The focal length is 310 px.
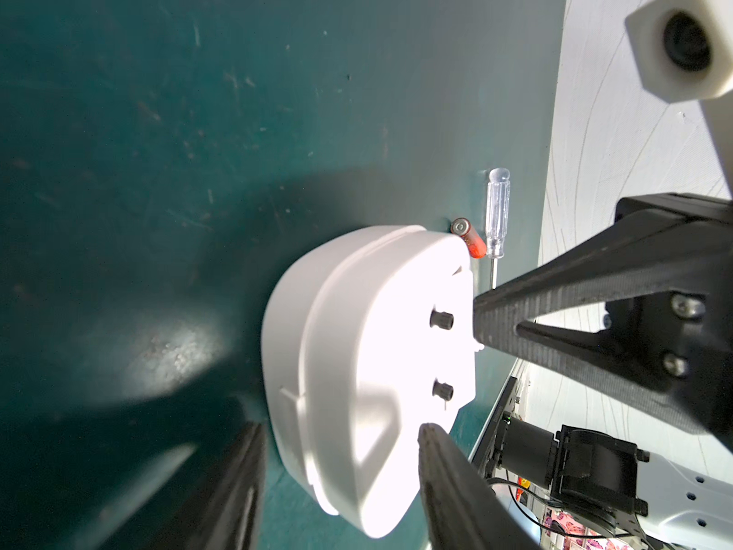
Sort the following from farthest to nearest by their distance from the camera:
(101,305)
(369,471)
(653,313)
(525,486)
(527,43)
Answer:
(525,486) → (527,43) → (653,313) → (369,471) → (101,305)

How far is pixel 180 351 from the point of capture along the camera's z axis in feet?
0.24

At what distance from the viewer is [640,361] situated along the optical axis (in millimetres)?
121

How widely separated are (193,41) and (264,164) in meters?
0.03

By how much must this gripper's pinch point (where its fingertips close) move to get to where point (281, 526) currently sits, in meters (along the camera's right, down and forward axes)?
(-0.026, 0.041, 0.021)

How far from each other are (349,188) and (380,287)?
0.05 metres

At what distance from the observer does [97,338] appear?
60mm

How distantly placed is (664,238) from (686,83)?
4.3 cm

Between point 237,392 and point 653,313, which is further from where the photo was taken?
point 653,313

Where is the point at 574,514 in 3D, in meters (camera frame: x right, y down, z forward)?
(0.228, 0.247, 0.362)

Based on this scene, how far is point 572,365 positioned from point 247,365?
0.394ft

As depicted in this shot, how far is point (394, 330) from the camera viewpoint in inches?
3.39

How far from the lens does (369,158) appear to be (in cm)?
12.8

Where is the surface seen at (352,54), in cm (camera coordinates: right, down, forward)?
(-0.5, -7.5, 11.0)

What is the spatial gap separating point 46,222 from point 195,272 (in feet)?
0.10

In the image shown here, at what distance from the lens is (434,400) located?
0.378 ft

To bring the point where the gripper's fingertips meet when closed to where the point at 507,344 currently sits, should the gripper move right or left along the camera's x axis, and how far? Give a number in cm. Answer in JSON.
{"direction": "right", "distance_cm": 6.4}

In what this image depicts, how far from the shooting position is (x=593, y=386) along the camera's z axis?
12.5 centimetres

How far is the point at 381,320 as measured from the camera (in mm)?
80

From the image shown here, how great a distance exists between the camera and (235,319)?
8.6 centimetres

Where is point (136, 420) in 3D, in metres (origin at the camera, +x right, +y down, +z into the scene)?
(-0.054, 0.032, 0.069)

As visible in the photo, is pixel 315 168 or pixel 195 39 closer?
pixel 195 39

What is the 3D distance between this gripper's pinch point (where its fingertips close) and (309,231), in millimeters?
64

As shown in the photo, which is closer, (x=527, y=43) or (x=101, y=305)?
(x=101, y=305)

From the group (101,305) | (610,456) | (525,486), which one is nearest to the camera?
(101,305)

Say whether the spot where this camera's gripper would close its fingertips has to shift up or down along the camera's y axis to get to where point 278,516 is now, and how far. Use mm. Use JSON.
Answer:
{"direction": "down", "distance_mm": 36}

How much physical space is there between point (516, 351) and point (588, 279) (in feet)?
0.12
